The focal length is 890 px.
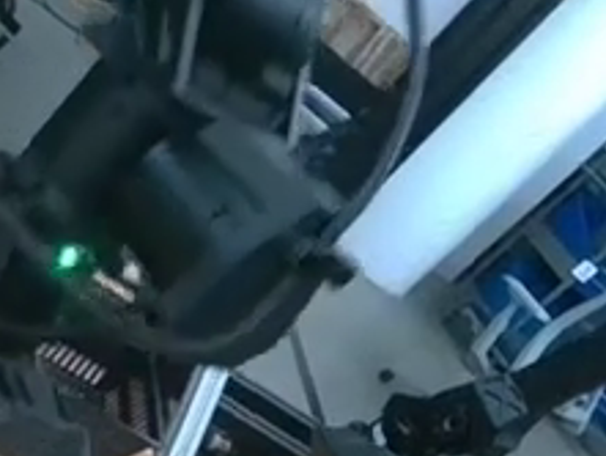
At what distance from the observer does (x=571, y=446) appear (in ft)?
15.675

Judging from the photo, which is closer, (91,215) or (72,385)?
(91,215)

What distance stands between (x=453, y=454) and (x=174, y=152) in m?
0.555

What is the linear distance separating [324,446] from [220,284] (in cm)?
20.5

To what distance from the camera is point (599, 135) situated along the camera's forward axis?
464.7cm

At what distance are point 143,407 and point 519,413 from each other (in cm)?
32.5

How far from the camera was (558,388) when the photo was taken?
2.568 ft

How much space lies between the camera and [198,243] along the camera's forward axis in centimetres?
30.6

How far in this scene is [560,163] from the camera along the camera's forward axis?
4.708m

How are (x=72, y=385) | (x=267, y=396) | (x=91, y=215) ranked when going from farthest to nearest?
(x=267, y=396), (x=72, y=385), (x=91, y=215)

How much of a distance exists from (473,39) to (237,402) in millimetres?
345

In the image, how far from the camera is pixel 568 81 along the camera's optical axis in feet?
14.161

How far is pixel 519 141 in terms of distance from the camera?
4454 millimetres

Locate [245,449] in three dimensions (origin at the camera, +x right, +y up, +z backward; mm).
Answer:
(-50, -190, -759)

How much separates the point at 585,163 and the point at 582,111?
0.530 m

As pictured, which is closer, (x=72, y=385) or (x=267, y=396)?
(x=72, y=385)

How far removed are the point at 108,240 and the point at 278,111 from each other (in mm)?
83

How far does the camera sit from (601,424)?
16.298 feet

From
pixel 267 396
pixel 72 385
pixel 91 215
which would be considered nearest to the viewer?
pixel 91 215

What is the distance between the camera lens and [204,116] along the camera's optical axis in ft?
1.082

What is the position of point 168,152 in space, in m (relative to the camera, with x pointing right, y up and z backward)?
(-0.050, 0.028, -0.328)

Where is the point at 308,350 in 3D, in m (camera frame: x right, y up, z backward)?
(0.010, -0.482, -3.536)
